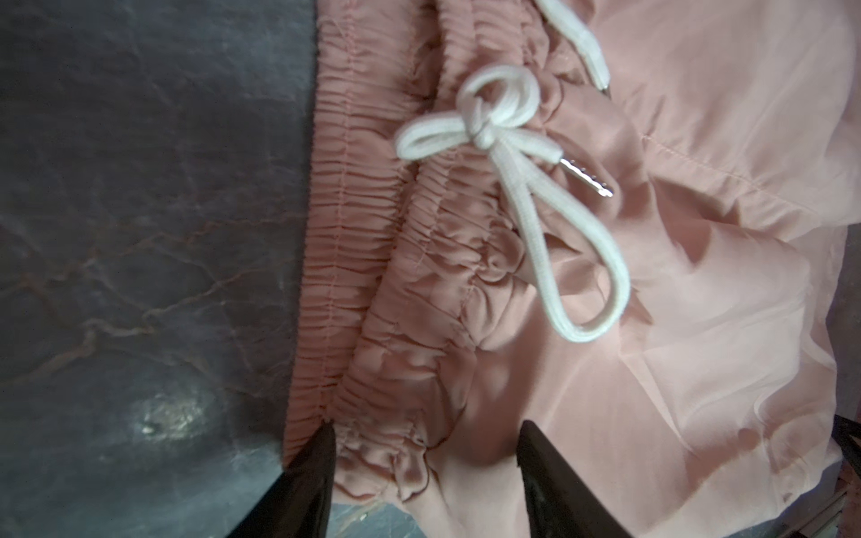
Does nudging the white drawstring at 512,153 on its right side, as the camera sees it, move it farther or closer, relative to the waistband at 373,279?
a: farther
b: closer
b
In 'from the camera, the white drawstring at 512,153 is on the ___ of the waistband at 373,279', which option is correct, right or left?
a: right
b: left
a
